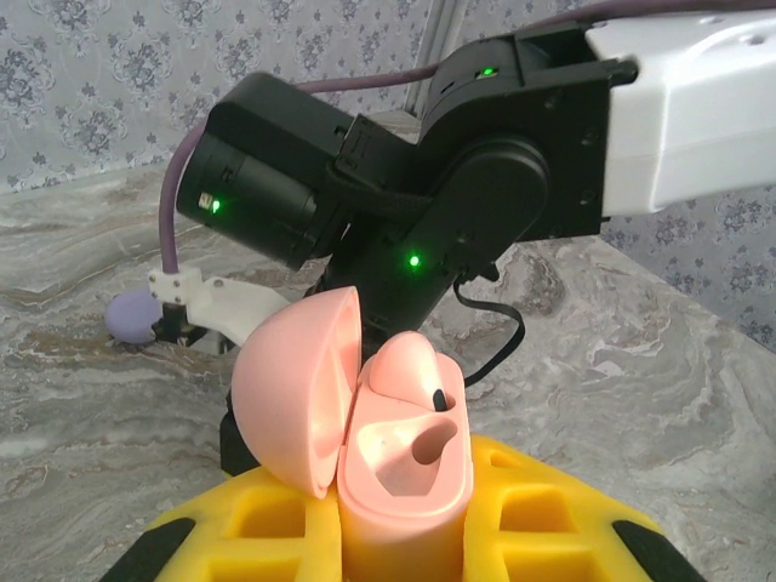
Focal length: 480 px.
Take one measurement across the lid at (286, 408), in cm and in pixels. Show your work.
True size ~ 3.0 cm
Opposite edges: (272, 471), (314, 294)
Size in pixels = sqrt((314 - 272)**2 + (471 - 294)**2) = 182 px
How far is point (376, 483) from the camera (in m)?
0.068
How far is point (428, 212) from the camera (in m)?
0.167
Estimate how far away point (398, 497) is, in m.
0.066
